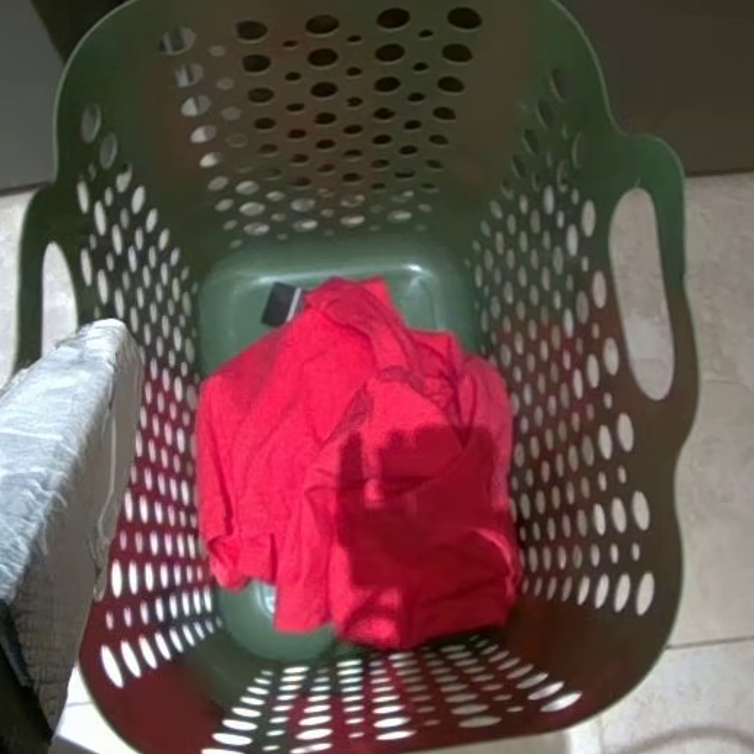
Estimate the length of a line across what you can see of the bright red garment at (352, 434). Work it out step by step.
Real size ≈ 26.1 cm
Endpoints: (343, 279), (365, 646)
Size in pixels = sqrt((365 - 343)^2 + (646 - 279)^2) = 368 px
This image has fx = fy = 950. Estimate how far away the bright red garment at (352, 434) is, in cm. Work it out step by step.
Distance = focal length * real size / size in pixels = 950 * 26.1 / 368 = 67.4 cm
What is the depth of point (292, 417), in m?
0.651
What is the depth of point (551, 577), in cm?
58.9
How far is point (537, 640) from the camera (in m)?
0.551
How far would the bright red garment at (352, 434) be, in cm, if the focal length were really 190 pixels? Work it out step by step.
Distance = focal length * real size / size in pixels = 190 * 26.1 / 368 = 13.5 cm
